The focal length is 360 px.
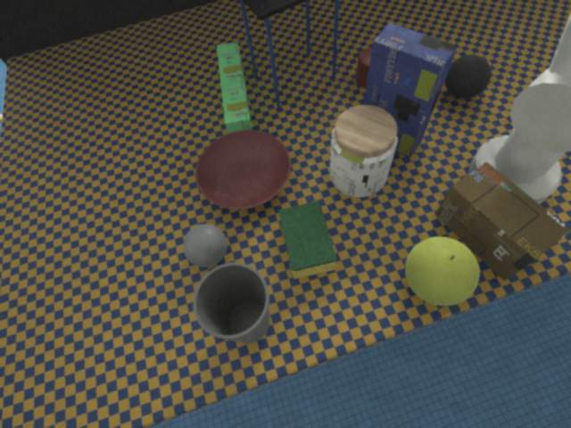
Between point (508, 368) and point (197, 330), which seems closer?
point (197, 330)

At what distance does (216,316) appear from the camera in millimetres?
414

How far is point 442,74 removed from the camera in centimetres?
42.9

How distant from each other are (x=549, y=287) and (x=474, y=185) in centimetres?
116.0

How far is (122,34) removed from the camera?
762 millimetres

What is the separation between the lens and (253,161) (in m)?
0.57

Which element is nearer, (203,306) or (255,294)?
(203,306)

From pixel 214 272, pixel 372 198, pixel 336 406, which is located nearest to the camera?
pixel 214 272

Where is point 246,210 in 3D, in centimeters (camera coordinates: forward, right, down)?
(53.3, -5.7, -0.5)

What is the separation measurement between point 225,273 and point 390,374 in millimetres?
1029

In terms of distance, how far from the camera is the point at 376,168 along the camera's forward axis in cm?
46.3

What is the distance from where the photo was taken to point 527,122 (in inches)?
15.64

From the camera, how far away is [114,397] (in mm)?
427

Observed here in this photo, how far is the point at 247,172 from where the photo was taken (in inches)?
22.10

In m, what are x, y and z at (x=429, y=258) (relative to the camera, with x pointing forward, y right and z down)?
(0.404, 0.161, 0.049)

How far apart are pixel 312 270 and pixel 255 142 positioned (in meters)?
0.23

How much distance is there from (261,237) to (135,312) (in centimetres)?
19.3

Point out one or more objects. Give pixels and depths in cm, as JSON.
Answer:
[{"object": "cup", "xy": [233, 303], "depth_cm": 45.2}, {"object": "ball", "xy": [468, 77], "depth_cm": 55.0}, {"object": "jar", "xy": [362, 150], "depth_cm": 43.7}]
